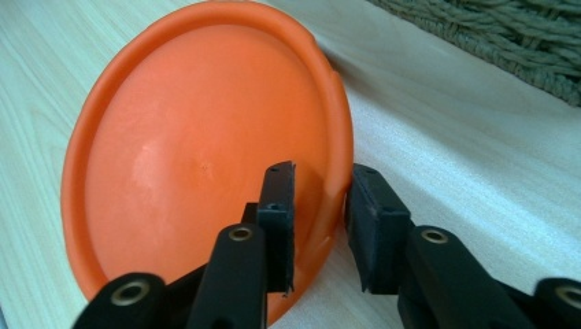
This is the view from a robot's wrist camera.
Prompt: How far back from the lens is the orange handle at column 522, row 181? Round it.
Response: can't see any orange handle

